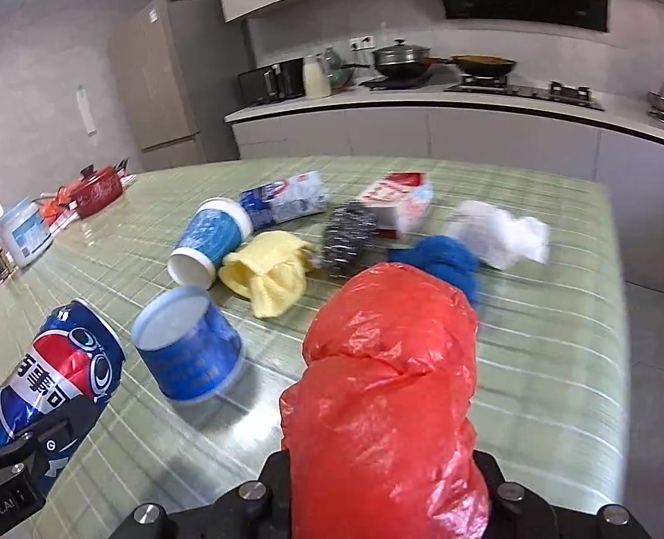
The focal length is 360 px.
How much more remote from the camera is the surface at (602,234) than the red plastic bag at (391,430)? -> It's 9.1 inches farther away.
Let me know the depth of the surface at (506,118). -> Somewhere near 50.8 inches.
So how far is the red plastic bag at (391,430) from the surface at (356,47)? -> About 93.8 inches.
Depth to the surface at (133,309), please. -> Somewhere near 14.2 inches.
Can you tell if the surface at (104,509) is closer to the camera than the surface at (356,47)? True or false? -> true
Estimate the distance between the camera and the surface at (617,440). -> That's 5.6 inches.
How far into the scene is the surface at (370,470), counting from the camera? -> Estimated at 2.7 inches.
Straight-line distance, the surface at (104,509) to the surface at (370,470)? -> roughly 8.9 inches
